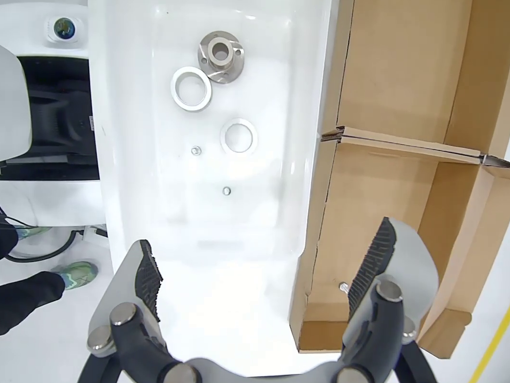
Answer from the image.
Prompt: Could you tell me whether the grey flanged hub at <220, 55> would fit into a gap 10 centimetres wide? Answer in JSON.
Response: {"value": true}

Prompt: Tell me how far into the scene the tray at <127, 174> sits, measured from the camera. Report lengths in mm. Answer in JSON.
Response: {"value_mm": 306}

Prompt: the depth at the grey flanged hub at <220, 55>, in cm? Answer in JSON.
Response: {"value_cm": 26.7}

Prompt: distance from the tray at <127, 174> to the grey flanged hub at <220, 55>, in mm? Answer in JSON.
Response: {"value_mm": 190}

